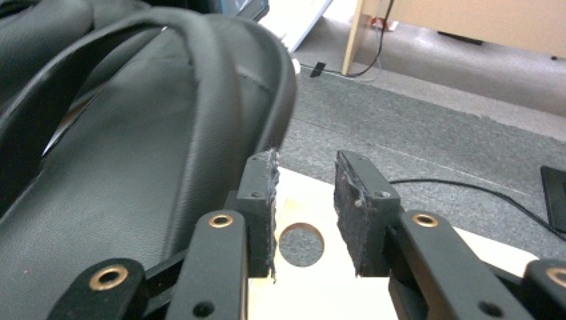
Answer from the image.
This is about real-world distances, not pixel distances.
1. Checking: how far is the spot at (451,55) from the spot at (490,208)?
Roughly 1.02 metres
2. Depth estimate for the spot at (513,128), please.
Roughly 1.32 metres
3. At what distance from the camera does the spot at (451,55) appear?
Roughly 1.67 metres
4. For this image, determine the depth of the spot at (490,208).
Roughly 1.07 metres
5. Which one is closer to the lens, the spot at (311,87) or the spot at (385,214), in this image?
The spot at (385,214)
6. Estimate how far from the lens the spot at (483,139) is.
Roughly 1.28 metres
